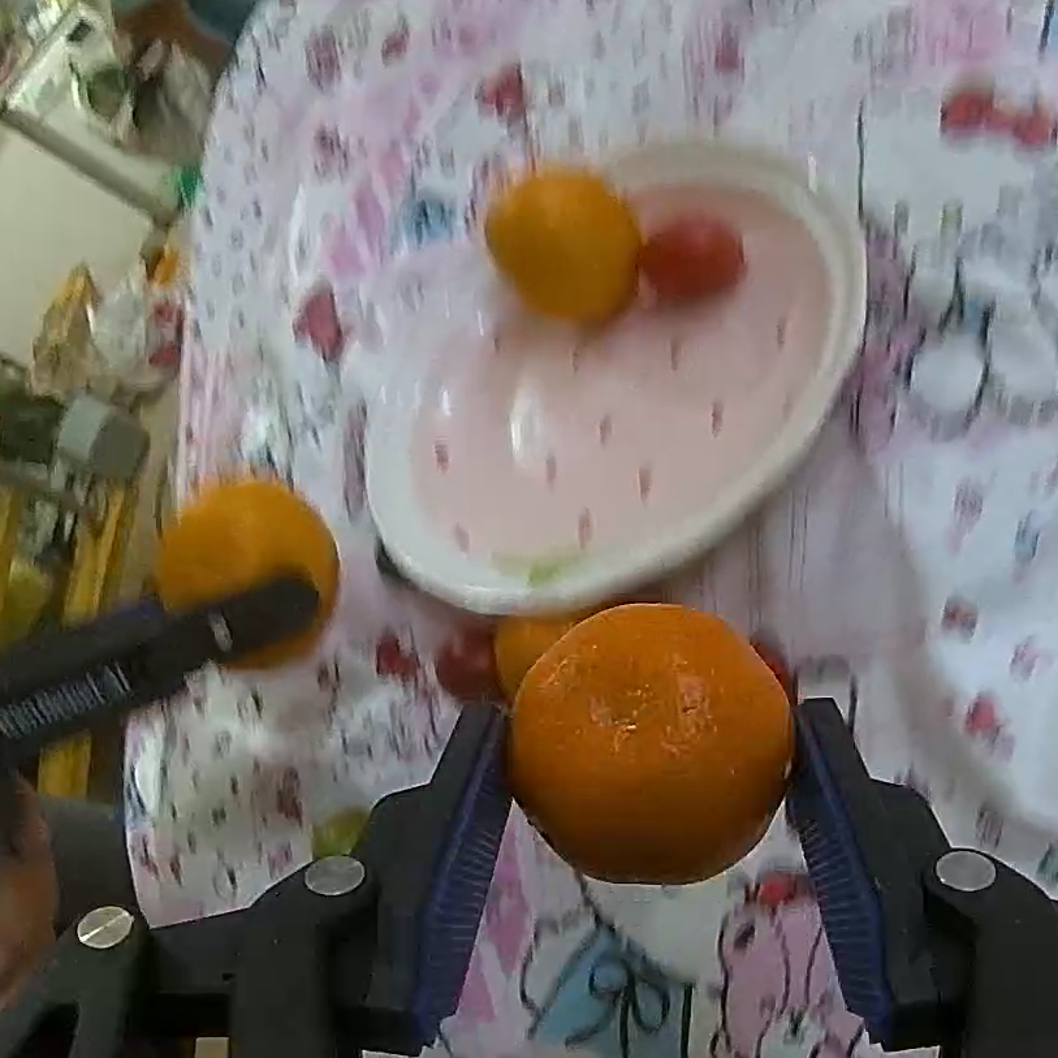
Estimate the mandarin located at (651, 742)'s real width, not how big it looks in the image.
4.0 centimetres

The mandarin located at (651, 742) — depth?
10.1 centimetres

